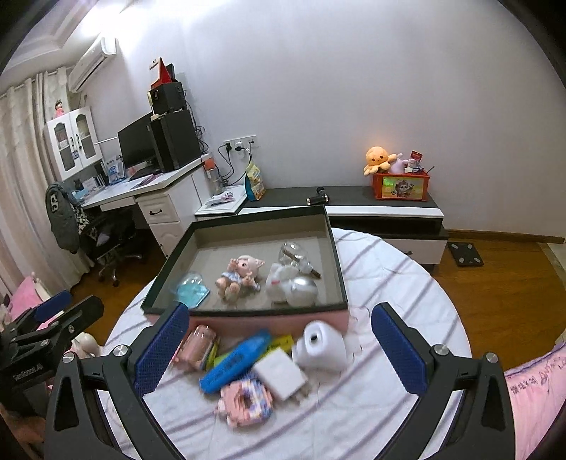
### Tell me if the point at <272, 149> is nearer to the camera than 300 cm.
yep

